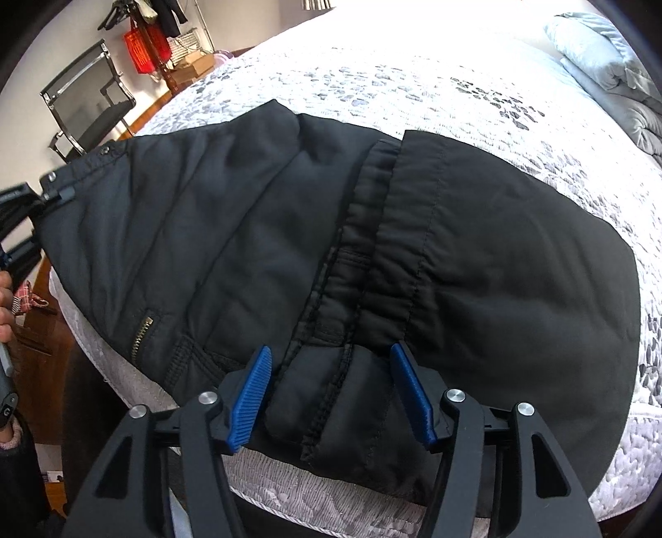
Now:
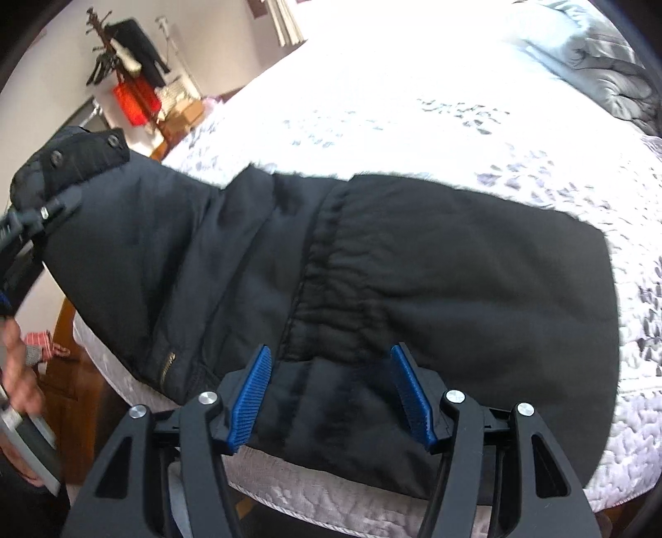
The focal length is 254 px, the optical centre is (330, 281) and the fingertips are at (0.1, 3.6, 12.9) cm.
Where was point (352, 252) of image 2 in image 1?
[407, 225]
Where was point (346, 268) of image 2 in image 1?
[399, 245]
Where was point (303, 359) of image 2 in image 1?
[334, 345]
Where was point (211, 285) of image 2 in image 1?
[208, 234]
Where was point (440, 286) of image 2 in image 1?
[502, 279]
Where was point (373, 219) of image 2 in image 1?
[433, 188]
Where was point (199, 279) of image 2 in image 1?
[192, 225]
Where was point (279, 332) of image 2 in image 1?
[298, 305]
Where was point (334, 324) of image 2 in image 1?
[379, 311]
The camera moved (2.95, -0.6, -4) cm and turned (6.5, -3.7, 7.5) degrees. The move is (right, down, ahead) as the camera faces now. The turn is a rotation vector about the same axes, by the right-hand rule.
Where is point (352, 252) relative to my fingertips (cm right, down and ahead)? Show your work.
In image 1: (407, 225)
Lens distortion: small
Corrected for the turn = (407, 225) rotated by (-6.5, 3.7, -7.5) degrees = (417, 243)
Shift in x = 417 - 352 = 65 px
Pixels from centre = 417 - 330 = 87 px
Depth = (focal length * move right - pixels from centre * move ahead) / shift = (254 * 2.95 - 87 * (-4)) / 65 = (749.3 - (-348)) / 65 = 1097.3 / 65 = 16.9 cm
Right of the camera = (x - centre x) * depth / focal length = (352 - 330) * 16.9 / 254 = 1.5 cm
Down from the camera = (y - centre y) * depth / focal length = (252 - 281) * 16.9 / 254 = -1.9 cm
Offset = (right, down, depth) - fingertips = (1.5, -1.9, 16.9) - (0.1, 3.6, 12.9) = (1.4, -5.5, 4.0) cm
Is that point where the fingertips would close? no
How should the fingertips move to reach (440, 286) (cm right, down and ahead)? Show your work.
In image 1: (502, 279)
Lens distortion: too large to triangulate
Depth ≈ 14.0 cm
Right of the camera ≈ 6.5 cm
Down from the camera ≈ 0.3 cm
Offset = (right, down, depth) - fingertips = (6.5, 0.3, 14.0) - (0.1, 3.6, 12.9) = (6.4, -3.3, 1.1) cm
Is that point where the fingertips would close? no
